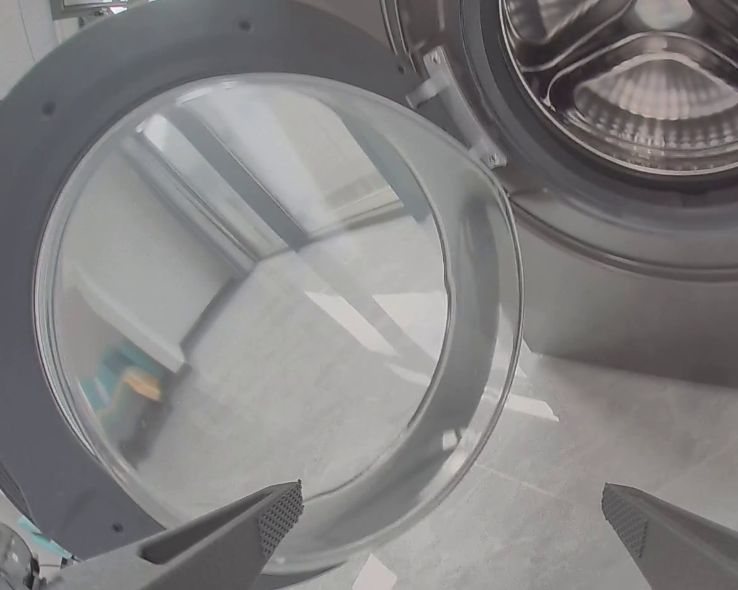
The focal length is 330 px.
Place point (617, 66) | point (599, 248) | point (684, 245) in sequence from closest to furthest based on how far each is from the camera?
point (684, 245)
point (599, 248)
point (617, 66)

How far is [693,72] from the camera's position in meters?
0.26

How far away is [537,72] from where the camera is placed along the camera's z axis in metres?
0.44

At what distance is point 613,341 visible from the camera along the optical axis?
385mm

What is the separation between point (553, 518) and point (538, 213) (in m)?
0.43

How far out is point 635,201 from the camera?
24.1cm

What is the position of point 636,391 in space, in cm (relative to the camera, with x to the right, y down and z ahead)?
(41.5, 15.0, 38.8)

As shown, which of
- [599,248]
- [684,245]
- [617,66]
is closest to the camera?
[684,245]

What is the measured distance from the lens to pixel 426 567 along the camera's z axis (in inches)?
17.13

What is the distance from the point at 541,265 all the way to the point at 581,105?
1.018 feet

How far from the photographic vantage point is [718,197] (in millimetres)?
177

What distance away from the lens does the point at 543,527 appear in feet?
1.18

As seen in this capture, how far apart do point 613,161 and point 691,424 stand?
38.6 centimetres

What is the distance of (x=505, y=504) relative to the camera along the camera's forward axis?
0.42 m

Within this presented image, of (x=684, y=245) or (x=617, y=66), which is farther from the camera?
(x=617, y=66)

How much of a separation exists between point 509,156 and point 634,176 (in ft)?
0.44

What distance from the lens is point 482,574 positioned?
36.9cm

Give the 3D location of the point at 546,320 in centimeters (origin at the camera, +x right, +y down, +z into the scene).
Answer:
(27.3, 3.6, 45.6)

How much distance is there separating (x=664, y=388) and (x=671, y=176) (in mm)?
336

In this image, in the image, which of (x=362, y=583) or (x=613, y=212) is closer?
(x=613, y=212)

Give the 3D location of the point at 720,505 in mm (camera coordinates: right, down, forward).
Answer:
(423, 263, 201)

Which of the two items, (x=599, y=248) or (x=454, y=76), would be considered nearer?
(x=454, y=76)

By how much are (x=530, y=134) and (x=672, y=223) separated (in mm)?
159
